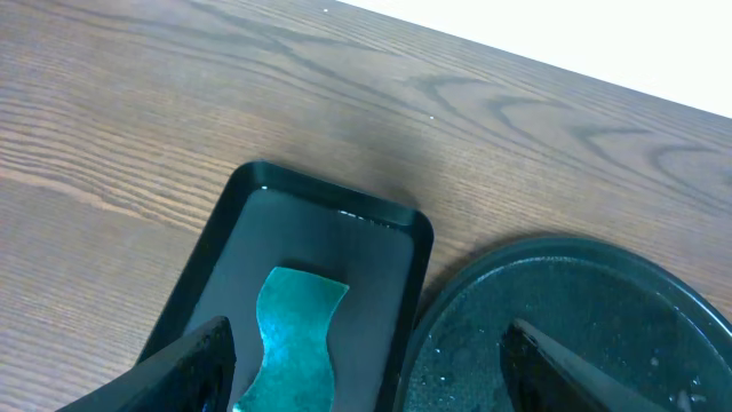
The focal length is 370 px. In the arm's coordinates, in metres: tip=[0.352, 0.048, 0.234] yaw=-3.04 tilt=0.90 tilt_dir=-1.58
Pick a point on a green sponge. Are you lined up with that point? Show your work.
Green sponge: pixel (293, 387)
Going straight down, the gripper lands at: (329, 364)
Offset right in the image ~ -0.027 m
Offset up in the image ~ -0.016 m
Image right, in the arm's axes = (cos(yaw), sin(yaw)) = (cos(-3.04), sin(-3.04)) = (-0.995, -0.101)
Image up, in the arm's axes = (-sin(yaw), cos(yaw)) = (0.101, -0.995)
Move = offset right * image right + offset up * image up = -0.027 * (-0.995, -0.101) + (-0.016) * (0.101, -0.995) = (0.025, 0.019) m
Goal = tip + move = (0.352, 0.048) + (0.025, 0.019) = (0.377, 0.067) m
Distance to move = sqrt(0.025**2 + 0.019**2) = 0.031 m
Lined up (within 0.02 m)? 0.031 >= 0.02, so no
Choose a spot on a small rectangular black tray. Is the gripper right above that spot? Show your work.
Small rectangular black tray: pixel (291, 221)
Going straight down, the gripper lands at: (329, 364)
Offset right in the image ~ -0.042 m
Offset up in the image ~ 0.127 m
Image right, in the arm's axes = (cos(yaw), sin(yaw)) = (cos(-3.04), sin(-3.04)) = (-0.995, -0.101)
Image up, in the arm's axes = (-sin(yaw), cos(yaw)) = (0.101, -0.995)
Move = offset right * image right + offset up * image up = -0.042 * (-0.995, -0.101) + 0.127 * (0.101, -0.995) = (0.055, -0.122) m
Goal = tip + move = (0.352, 0.048) + (0.055, -0.122) = (0.407, -0.074) m
Distance to move = sqrt(0.055**2 + (-0.122)**2) = 0.134 m
Lined up (within 0.02 m)? 0.134 >= 0.02, so no
